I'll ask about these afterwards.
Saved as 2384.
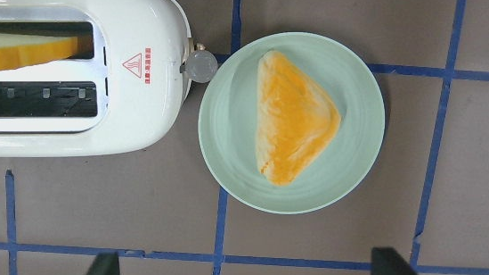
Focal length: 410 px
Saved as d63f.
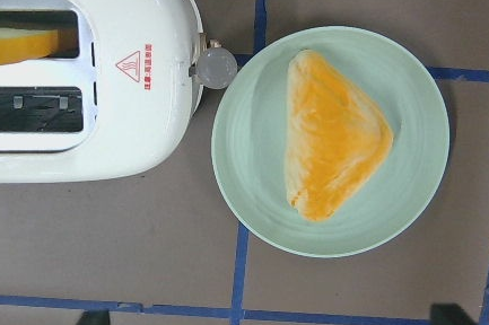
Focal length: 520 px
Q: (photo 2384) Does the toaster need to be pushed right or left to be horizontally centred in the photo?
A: Right
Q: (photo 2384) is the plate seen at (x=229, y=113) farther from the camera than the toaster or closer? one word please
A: Farther
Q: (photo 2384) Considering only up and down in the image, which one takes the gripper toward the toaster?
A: Up
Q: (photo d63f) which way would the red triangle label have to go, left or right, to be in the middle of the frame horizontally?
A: Right
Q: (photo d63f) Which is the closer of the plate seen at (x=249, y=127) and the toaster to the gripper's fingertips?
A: The toaster
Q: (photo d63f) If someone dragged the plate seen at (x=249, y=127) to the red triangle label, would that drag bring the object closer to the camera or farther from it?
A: Closer
